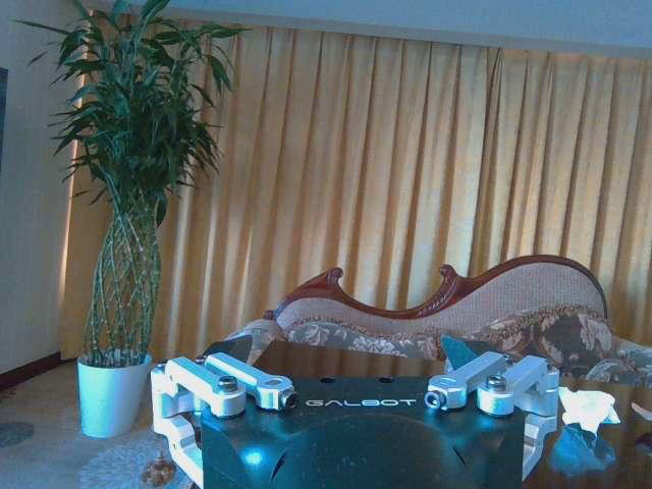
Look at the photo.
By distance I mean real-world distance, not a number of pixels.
**Question:** Straight-line distance, point (109,236) to point (523,138)?
**Answer:** About 2.5 m.

**Question:** Estimate, in the real 3D scene, the distance from point (331,63) to point (607,196).
**Answer:** About 1.9 m.

**Question:** What is the depth value of point (109,236)?
**Answer:** About 1.9 m.

